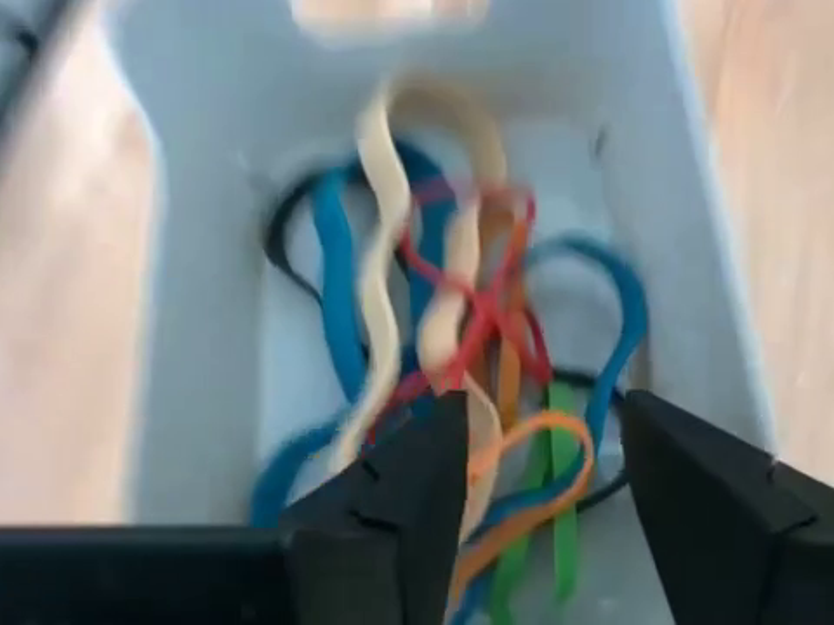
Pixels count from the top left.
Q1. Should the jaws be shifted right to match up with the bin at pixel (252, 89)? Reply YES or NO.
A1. NO

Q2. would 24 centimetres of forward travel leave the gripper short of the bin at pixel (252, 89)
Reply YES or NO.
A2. NO

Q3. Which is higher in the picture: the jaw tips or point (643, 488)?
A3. the jaw tips

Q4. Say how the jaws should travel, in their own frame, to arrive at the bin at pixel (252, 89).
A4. 8.5 centimetres left / 6.1 centimetres up / 9.5 centimetres forward

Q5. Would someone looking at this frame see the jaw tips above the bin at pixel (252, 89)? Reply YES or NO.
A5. NO

